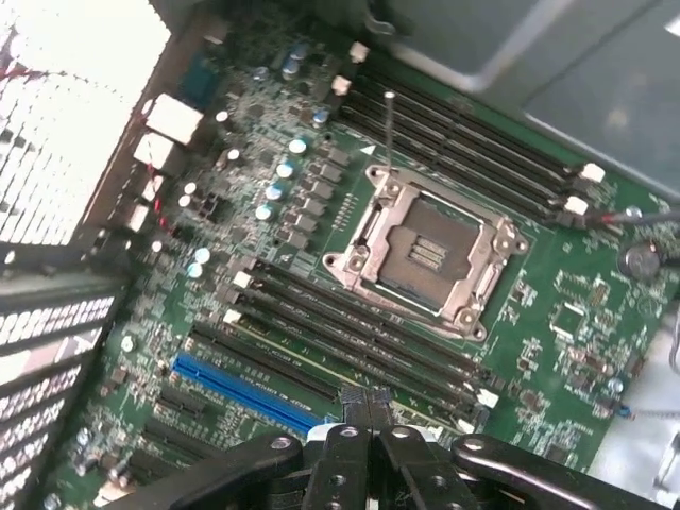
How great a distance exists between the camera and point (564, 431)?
0.797 ft

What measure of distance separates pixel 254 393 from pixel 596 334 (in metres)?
0.200

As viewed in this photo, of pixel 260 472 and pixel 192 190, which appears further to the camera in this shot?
pixel 192 190

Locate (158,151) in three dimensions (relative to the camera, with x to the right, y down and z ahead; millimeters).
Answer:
(-90, -55, 209)

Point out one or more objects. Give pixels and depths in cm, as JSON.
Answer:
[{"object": "empty processor socket", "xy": [426, 256], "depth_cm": 23.9}, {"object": "motherboard", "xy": [553, 318], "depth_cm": 24.2}]

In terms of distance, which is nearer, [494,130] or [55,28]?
[55,28]

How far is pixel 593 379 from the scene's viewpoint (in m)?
0.235

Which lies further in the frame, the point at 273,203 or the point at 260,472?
the point at 273,203

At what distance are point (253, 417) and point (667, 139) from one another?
257 millimetres

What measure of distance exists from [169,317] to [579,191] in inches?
9.39

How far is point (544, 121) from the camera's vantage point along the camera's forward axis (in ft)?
0.761

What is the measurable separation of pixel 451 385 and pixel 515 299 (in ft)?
0.204

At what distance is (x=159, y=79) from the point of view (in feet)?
0.673

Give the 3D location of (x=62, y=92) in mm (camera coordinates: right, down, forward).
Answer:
(-102, -62, 153)

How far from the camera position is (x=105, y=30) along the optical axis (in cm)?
15.9

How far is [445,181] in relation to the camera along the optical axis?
23.9 cm

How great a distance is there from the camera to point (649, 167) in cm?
22.6

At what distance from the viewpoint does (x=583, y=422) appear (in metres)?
0.243
